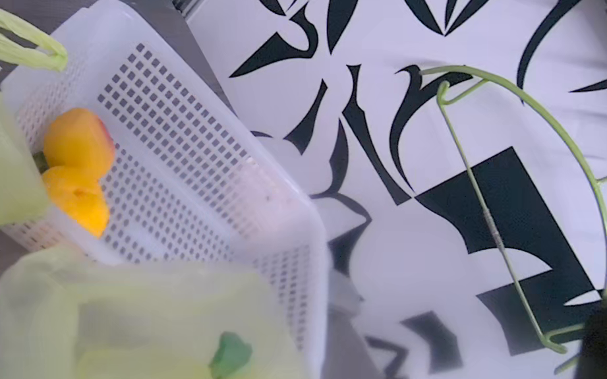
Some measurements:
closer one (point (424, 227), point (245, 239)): point (245, 239)
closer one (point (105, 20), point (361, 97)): point (105, 20)
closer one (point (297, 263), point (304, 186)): point (297, 263)
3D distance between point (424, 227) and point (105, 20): 53.9 cm
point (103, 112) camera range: 46.9 cm
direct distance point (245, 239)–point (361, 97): 29.7 cm
